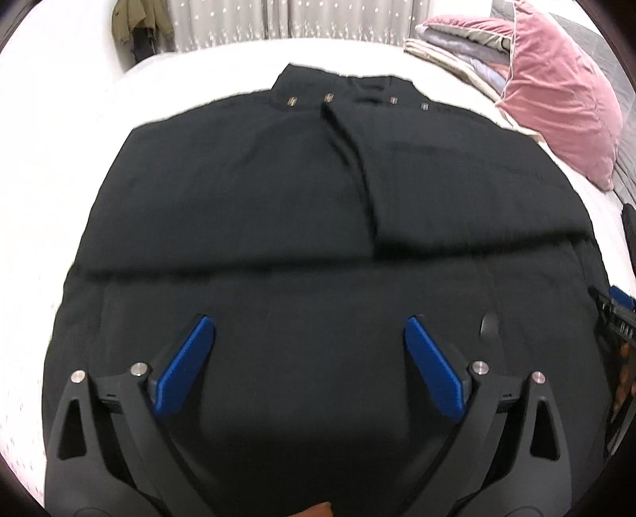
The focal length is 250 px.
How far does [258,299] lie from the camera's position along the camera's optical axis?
0.128 m

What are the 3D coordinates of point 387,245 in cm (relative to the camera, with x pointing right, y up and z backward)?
(4.5, 0.7, -13.7)

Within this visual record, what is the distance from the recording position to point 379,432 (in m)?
0.090

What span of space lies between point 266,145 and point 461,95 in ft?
1.831

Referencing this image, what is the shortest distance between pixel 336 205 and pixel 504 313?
0.135 m

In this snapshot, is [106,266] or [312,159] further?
[312,159]

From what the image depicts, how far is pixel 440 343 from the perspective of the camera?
8.3cm

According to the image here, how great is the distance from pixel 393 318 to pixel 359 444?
67 mm

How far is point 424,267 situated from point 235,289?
112 millimetres

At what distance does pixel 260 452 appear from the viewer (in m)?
0.085

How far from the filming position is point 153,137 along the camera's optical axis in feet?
0.682

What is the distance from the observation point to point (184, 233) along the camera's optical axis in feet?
0.467

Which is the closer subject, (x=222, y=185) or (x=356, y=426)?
(x=356, y=426)

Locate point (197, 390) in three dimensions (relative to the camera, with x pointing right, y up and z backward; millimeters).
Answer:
(-55, -66, -99)

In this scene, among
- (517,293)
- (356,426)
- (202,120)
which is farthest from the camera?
(202,120)

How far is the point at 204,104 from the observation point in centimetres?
25.2

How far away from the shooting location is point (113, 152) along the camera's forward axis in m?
0.253

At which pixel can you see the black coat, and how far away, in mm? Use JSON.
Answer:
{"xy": [254, 207], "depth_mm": 153}
